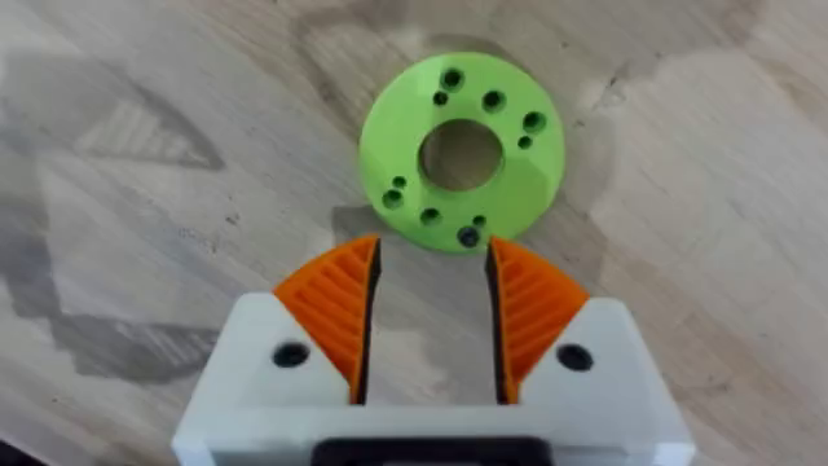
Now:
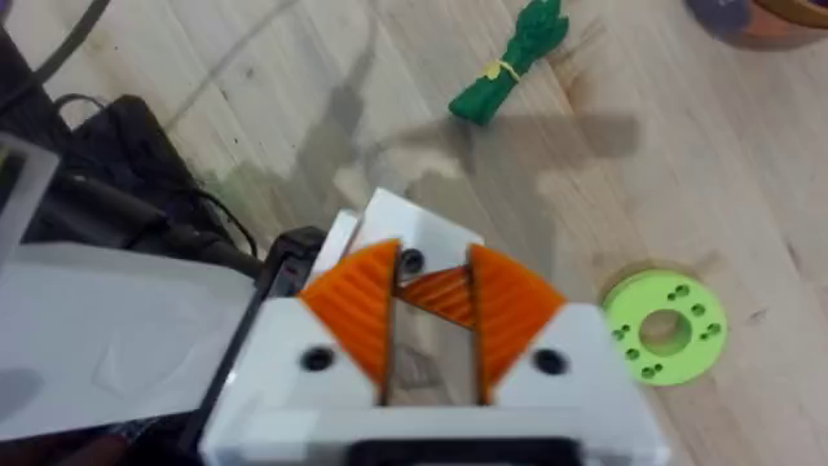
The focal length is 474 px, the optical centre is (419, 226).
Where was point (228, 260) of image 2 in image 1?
out of view
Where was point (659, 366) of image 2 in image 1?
[483, 220]
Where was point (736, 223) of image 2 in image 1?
out of view
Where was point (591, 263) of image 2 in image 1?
[321, 98]
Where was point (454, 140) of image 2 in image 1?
out of view
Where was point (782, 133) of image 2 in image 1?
out of view
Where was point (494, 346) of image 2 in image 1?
on the gripper
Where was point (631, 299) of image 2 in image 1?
[386, 131]
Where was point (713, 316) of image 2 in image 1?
[525, 106]
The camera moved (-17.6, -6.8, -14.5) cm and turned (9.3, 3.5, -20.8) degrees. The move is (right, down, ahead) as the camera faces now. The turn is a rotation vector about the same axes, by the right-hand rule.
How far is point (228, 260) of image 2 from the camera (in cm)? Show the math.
Match in image 1: out of view, so can't triangulate
Depth ≈ 21.0 cm
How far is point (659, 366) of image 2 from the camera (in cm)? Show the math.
Match in image 1: (483, 220)
Lens distortion: small
Without the rotation = (483, 220) rotated by (-9.3, -3.5, 20.8) degrees = (439, 314)
Shift in x = 439 − 659 = -220 px
Pixels from centre = 439 − 419 = 20 px
Depth = (focal length × move right − pixels from centre × move ahead) / shift = (474 × (-17.6) − 20 × (-14.5)) / (-220) = (-8342.4 − (-290)) / (-220) = -8052.4 / (-220) = 36.6 cm
